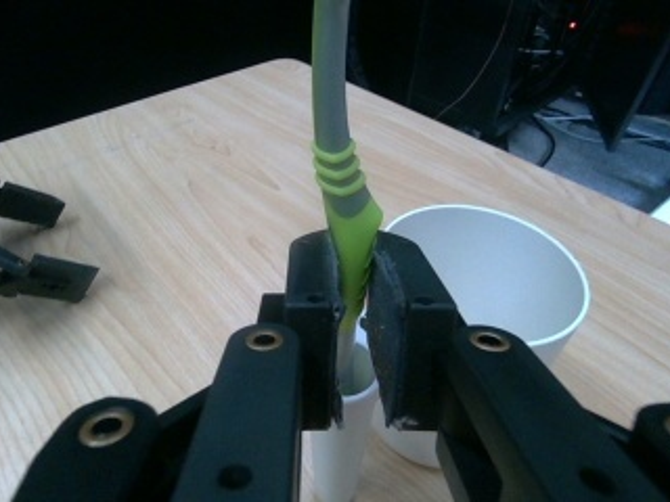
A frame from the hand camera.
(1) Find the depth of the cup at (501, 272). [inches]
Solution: The cup at (501, 272) is at a depth of 8.1 inches.
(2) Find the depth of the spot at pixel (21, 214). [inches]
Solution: The spot at pixel (21, 214) is at a depth of 12.1 inches.
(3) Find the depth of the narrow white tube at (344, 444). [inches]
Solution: The narrow white tube at (344, 444) is at a depth of 5.9 inches.
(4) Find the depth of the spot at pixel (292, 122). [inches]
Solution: The spot at pixel (292, 122) is at a depth of 18.2 inches.
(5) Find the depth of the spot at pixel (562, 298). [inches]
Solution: The spot at pixel (562, 298) is at a depth of 7.0 inches.
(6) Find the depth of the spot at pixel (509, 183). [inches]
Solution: The spot at pixel (509, 183) is at a depth of 15.5 inches.
